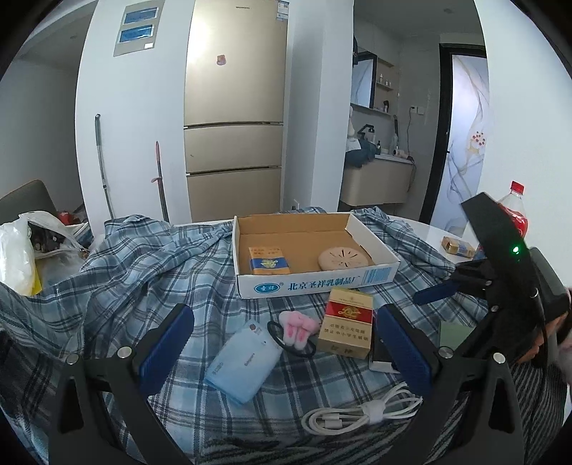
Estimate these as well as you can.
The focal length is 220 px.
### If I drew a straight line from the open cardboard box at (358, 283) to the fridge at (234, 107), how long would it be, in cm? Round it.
Approximately 104cm.

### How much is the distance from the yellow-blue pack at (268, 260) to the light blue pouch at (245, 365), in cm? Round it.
Approximately 18cm.

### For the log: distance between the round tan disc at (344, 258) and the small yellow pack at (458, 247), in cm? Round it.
Approximately 32cm.

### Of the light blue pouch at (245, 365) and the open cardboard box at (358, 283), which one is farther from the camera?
The open cardboard box.

